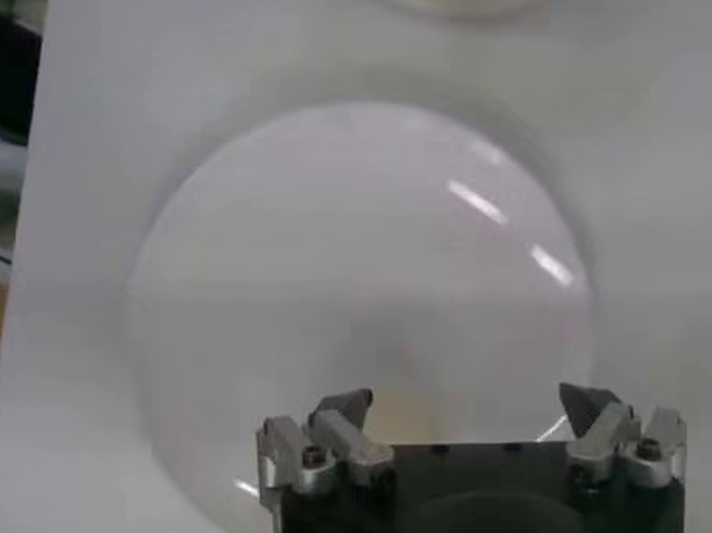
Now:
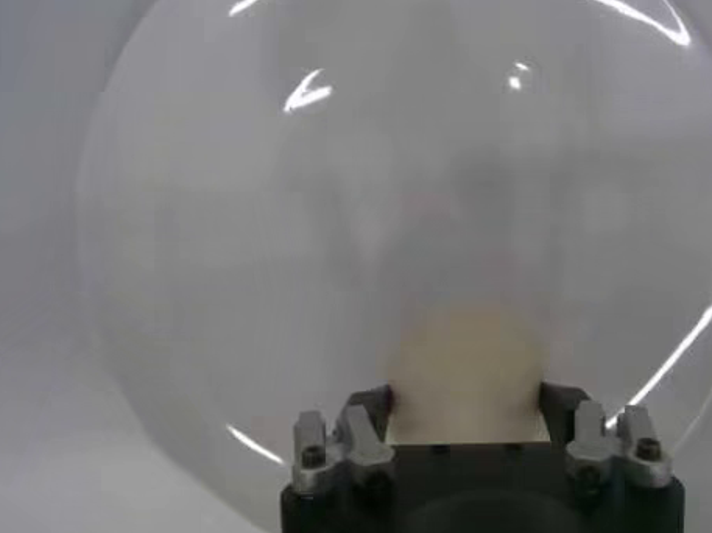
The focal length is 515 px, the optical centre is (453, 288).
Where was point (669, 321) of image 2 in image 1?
[529, 422]
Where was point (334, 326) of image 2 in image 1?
[294, 391]
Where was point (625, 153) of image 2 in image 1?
[517, 301]
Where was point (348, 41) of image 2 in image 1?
[339, 195]
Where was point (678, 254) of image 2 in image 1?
[542, 376]
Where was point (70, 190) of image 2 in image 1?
[120, 264]
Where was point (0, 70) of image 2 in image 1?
[88, 172]
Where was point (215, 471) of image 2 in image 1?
[191, 485]
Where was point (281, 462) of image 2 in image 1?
[239, 484]
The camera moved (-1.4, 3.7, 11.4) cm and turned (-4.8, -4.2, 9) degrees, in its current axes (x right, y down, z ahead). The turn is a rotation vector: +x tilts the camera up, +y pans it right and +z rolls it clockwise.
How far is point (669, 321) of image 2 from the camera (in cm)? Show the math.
Same point in image 1: (529, 422)
Lens distortion: small
Without the rotation = (529, 422) rotated by (4.8, 4.2, -9) degrees = (583, 362)
Shift in x = 583 − 669 = -86 px
Pixels from centre = 583 − 453 = 130 px
Depth = (focal length × move right − pixels from centre × move ahead) / shift = (515 × (-1.4) − 130 × 11.4) / (-86) = (-721 − 1482) / (-86) = -2203 / (-86) = 25.6 cm
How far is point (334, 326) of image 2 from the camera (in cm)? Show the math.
Same point in image 1: (294, 391)
Lens distortion: small
Without the rotation = (294, 391) rotated by (4.8, 4.2, -9) degrees = (350, 365)
Shift in y = 365 − 326 = 39 px
Pixels from centre = 365 − 288 = 77 px
Depth = (focal length × move down − pixels from centre × move ahead) / shift = (515 × 3.7 − 77 × 11.4) / 39 = (1905.5 − 877.8) / 39 = 1027.7 / 39 = 26.4 cm
